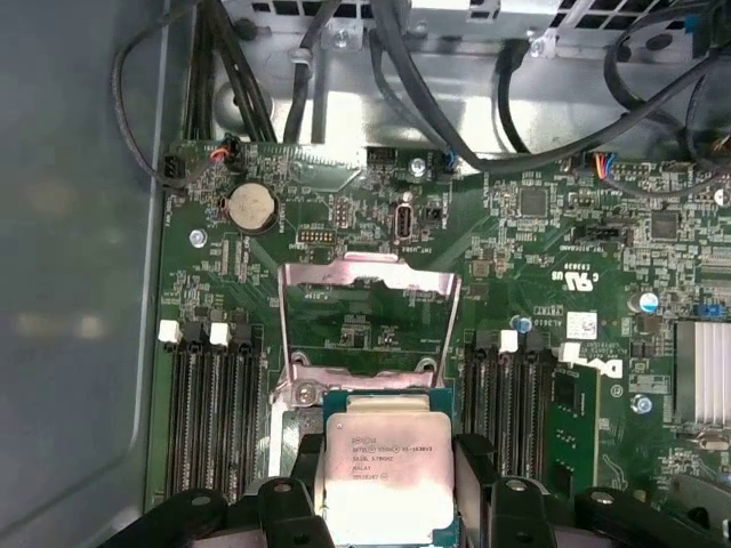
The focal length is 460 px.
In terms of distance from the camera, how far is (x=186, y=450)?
7.56 inches

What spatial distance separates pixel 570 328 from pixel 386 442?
0.098 metres

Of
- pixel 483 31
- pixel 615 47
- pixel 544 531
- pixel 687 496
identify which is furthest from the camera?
pixel 615 47

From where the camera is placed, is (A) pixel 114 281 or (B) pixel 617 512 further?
(A) pixel 114 281

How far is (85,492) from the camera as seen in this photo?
15.5 cm

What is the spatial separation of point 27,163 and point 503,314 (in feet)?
0.575

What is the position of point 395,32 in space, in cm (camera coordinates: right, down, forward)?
(1.0, -7.3, 13.4)

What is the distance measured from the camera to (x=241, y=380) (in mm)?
193

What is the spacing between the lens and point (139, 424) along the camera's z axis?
0.188m

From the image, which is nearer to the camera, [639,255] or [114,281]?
[114,281]

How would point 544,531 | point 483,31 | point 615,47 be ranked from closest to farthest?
point 544,531 < point 483,31 < point 615,47

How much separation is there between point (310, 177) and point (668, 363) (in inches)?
6.93

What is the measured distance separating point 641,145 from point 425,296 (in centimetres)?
12.7

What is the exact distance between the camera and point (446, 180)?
7.83 inches

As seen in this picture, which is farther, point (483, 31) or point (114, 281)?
point (114, 281)

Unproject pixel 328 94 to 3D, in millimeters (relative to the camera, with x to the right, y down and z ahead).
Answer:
(-16, -89, 217)

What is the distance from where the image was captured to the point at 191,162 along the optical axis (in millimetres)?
201

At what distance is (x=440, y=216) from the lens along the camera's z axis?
0.640 feet

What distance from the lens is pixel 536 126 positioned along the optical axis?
21.4 centimetres

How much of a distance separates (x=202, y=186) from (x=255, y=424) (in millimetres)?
106

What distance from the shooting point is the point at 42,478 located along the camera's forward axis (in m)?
0.134

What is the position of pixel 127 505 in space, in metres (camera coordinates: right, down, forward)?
(-0.096, 0.092, 0.182)

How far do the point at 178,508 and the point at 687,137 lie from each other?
0.233m
